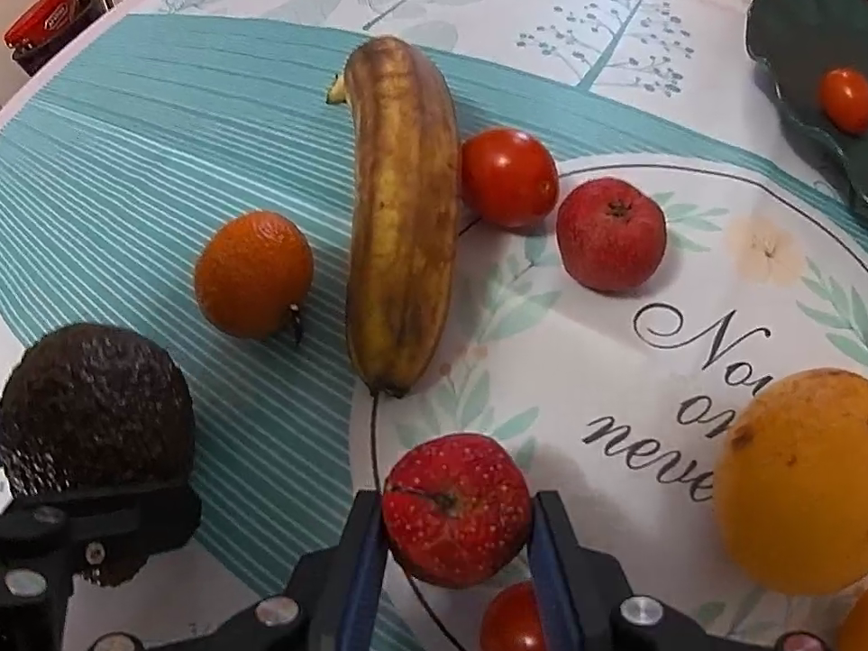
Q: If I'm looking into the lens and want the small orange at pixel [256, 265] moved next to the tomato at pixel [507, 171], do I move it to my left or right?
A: Left.
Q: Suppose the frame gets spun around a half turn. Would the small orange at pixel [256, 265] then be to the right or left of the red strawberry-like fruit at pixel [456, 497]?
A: Right.
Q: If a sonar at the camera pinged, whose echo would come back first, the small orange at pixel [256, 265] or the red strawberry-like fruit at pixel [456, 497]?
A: The red strawberry-like fruit.
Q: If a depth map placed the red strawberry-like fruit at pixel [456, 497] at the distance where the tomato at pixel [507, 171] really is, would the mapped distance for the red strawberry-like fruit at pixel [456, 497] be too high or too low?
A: Too high.
